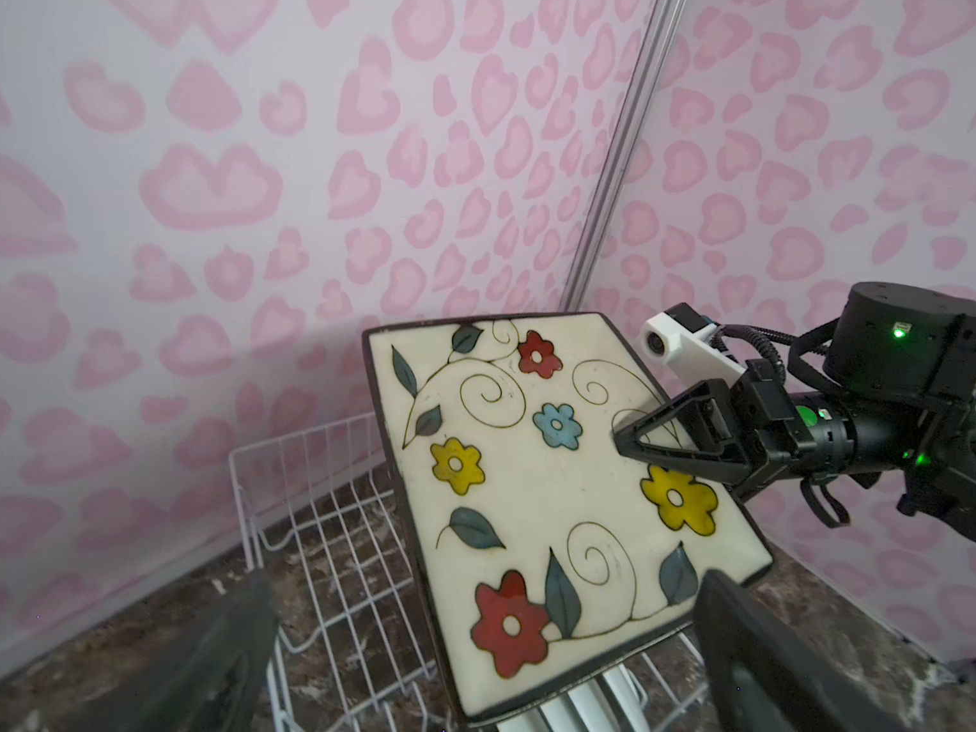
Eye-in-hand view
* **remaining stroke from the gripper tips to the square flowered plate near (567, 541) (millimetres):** 106
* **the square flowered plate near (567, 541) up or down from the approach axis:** down
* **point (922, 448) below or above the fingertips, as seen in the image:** above
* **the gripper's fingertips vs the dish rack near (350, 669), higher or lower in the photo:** higher
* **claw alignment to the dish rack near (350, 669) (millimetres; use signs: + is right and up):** (-131, -370)
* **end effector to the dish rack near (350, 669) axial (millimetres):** 183
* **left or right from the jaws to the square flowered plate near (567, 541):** right
